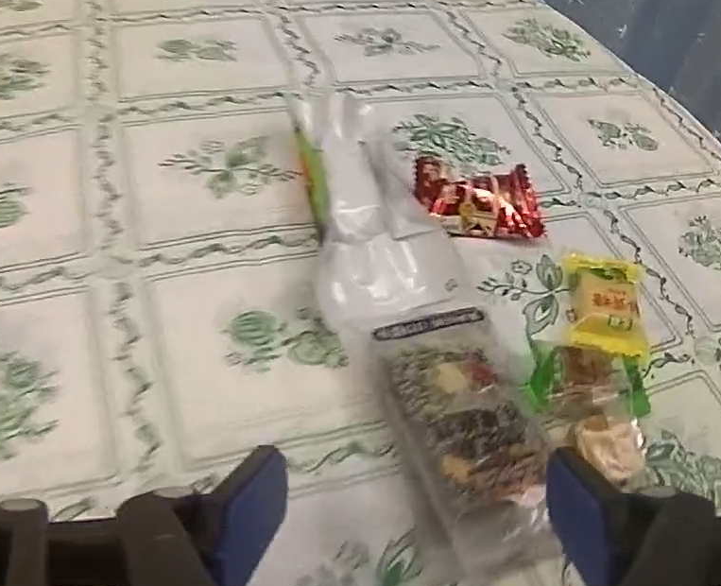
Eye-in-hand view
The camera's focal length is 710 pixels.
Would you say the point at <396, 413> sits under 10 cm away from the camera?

No

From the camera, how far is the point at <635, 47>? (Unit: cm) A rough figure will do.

84

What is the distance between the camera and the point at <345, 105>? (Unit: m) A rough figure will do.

0.28

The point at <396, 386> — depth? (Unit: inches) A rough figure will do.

8

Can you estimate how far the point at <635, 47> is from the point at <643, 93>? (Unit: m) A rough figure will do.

0.54

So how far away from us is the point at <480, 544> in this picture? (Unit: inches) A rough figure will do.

7

